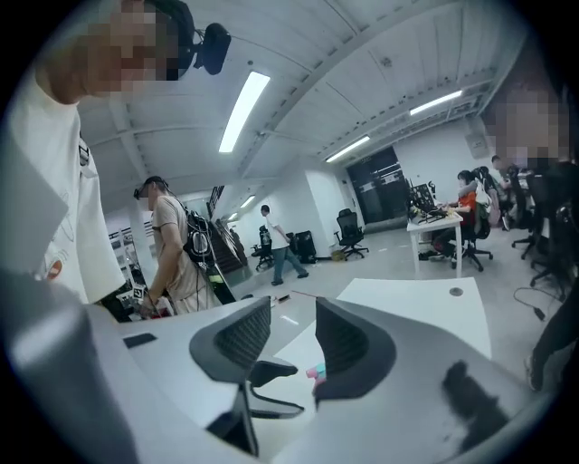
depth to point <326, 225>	138.5 in.
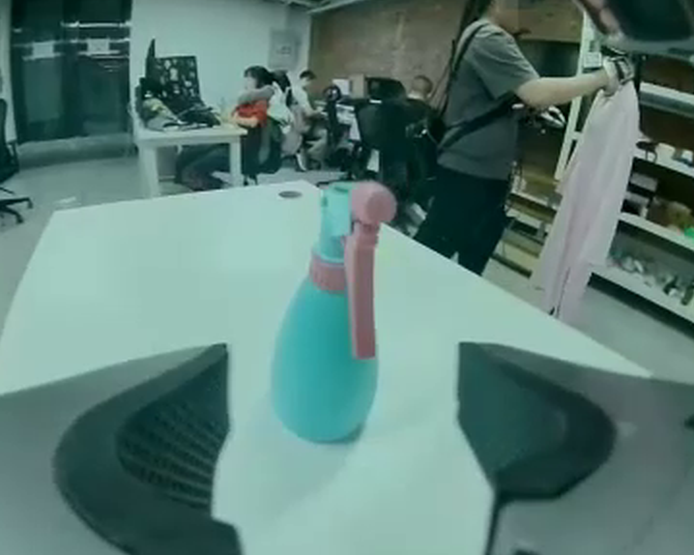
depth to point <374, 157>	81.5 in.
